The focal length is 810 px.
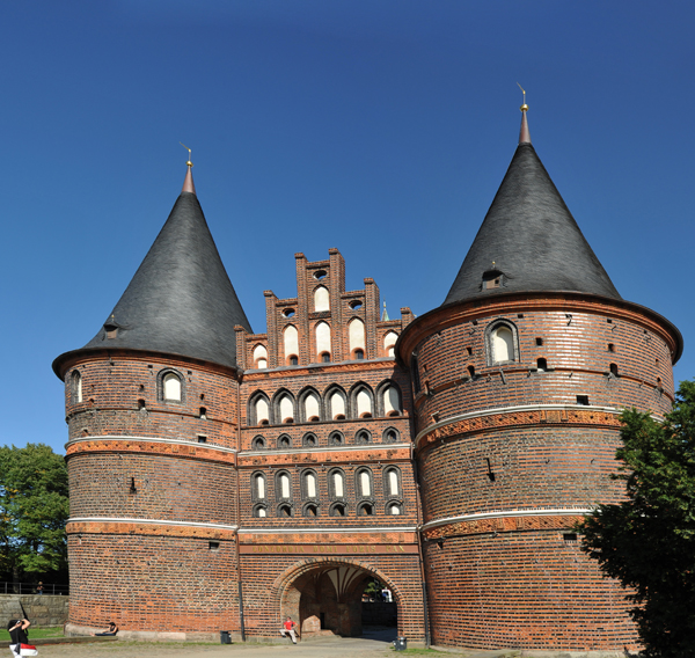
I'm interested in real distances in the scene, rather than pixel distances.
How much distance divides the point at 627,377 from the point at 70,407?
16.8 metres

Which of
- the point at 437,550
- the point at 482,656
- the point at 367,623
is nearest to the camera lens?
the point at 482,656

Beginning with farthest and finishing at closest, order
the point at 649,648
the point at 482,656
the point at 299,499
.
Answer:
the point at 299,499
the point at 482,656
the point at 649,648

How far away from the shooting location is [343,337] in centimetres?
2697

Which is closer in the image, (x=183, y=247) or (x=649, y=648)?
(x=649, y=648)

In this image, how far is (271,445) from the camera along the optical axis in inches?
1056

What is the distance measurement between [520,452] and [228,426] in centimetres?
1070

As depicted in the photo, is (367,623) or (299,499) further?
(367,623)

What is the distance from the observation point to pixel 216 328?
92.8ft

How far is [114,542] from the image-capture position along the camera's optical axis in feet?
78.0

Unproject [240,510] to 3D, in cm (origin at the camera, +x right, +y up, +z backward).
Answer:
(-351, -595, -2656)

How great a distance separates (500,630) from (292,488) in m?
8.94

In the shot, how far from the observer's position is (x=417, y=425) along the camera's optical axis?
2445 centimetres

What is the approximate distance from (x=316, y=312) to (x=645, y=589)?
16047mm

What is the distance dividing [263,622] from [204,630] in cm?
191

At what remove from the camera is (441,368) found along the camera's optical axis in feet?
72.8

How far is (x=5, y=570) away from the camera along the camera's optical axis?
3688cm

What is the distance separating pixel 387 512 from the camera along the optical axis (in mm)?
25078

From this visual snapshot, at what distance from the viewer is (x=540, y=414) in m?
20.2

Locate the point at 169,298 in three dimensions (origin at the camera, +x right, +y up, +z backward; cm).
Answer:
(-610, 105, -2778)

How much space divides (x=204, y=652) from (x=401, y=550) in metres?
6.43

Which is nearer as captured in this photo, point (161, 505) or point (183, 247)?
point (161, 505)

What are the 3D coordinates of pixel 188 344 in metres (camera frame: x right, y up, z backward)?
(-5.20, -0.51, -26.44)
